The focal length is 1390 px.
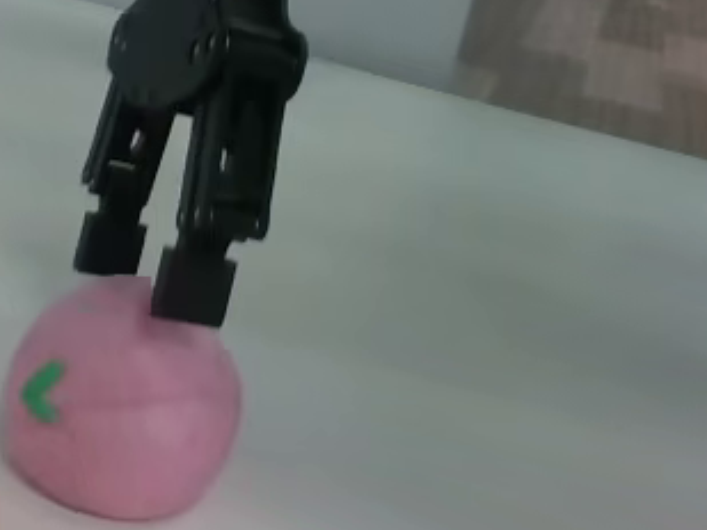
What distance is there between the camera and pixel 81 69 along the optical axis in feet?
2.409

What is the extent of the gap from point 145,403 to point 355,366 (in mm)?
141

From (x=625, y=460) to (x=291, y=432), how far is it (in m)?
0.111

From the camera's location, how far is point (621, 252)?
2.109ft

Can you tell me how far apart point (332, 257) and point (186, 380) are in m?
0.213

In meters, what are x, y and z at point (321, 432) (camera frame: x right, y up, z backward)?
(-0.010, -0.052, -0.436)

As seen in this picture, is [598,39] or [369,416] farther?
[598,39]

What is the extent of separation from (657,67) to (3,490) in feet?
9.392

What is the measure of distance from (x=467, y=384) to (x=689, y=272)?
0.189 m

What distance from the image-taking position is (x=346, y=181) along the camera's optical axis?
0.655 meters

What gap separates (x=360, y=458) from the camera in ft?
1.405

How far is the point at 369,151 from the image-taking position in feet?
2.304

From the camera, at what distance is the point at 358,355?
49.1 cm

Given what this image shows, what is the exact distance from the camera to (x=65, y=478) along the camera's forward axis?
1.190ft

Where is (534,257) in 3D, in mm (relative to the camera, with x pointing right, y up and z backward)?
(77, 4, -615)

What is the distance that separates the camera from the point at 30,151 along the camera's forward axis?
0.604m

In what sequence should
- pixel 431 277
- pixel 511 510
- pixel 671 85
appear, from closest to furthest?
pixel 511 510 → pixel 431 277 → pixel 671 85

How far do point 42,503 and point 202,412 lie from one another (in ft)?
0.165

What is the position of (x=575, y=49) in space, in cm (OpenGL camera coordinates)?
(48.3, 47.6, -310.1)

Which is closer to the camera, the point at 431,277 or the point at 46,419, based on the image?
the point at 46,419

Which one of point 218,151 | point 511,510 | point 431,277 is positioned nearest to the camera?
point 218,151

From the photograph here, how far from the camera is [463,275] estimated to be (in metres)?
0.578

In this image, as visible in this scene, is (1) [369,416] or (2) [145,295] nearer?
(2) [145,295]
